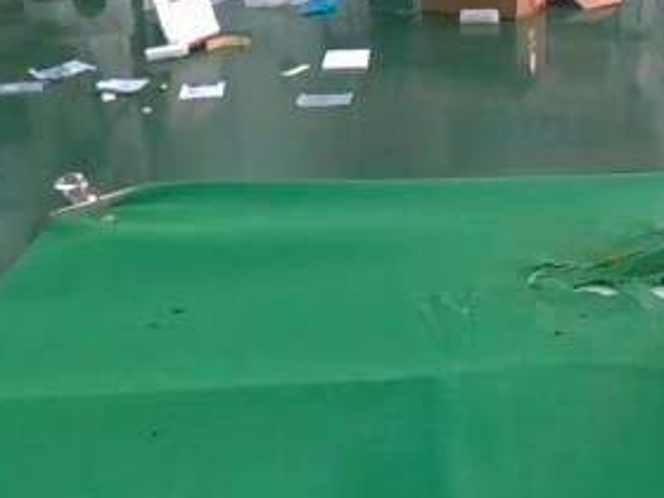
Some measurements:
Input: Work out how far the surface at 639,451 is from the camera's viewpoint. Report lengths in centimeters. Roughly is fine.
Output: 45
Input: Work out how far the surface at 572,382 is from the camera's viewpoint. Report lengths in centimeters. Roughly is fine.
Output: 51
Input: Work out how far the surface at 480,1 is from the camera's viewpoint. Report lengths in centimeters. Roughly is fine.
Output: 383
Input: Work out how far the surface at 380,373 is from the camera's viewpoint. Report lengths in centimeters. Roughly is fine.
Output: 54
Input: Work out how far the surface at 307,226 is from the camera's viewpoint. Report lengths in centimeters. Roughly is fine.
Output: 73
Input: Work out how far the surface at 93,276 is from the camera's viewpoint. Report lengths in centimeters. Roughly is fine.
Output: 69
